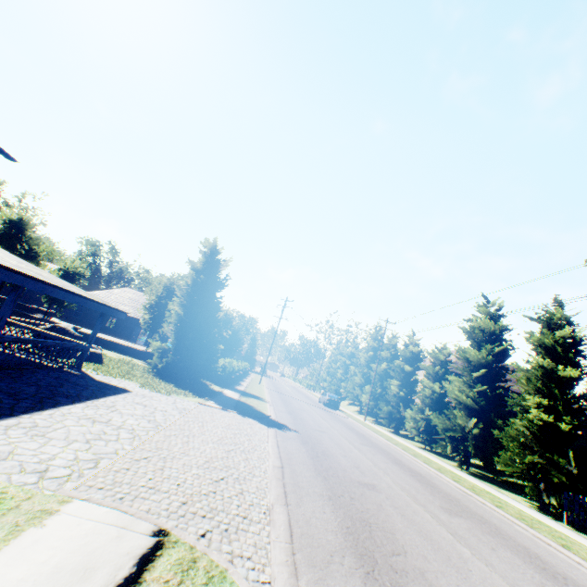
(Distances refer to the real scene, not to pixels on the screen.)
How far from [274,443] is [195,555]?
24.6 ft

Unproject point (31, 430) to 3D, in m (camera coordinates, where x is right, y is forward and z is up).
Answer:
(-5.20, 5.91, -2.76)

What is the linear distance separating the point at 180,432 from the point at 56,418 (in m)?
3.02

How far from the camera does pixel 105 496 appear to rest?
4.46 metres

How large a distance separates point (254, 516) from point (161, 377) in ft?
48.9

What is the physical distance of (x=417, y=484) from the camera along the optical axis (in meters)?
11.5

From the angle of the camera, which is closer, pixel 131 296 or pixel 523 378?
pixel 523 378

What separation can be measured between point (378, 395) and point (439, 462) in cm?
1723

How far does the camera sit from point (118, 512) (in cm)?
408

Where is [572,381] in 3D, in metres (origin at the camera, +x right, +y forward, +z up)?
(13.91, 14.71, -4.47)

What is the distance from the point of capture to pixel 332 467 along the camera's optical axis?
10122mm

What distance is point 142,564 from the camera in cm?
332

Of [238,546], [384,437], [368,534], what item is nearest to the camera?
[238,546]

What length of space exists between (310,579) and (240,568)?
102 centimetres

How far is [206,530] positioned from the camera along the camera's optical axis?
172 inches

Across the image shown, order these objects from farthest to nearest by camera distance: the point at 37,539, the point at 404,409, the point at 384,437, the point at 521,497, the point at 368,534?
1. the point at 404,409
2. the point at 384,437
3. the point at 521,497
4. the point at 368,534
5. the point at 37,539

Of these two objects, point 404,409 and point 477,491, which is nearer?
point 477,491

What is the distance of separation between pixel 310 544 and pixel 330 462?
607 centimetres

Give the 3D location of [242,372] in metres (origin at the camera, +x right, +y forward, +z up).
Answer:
(-6.67, 38.51, -10.45)

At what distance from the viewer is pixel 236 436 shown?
9.89m

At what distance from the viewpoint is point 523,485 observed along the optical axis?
63.0 feet

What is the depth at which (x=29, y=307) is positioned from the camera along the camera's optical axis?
33726mm

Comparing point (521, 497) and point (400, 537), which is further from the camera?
point (521, 497)
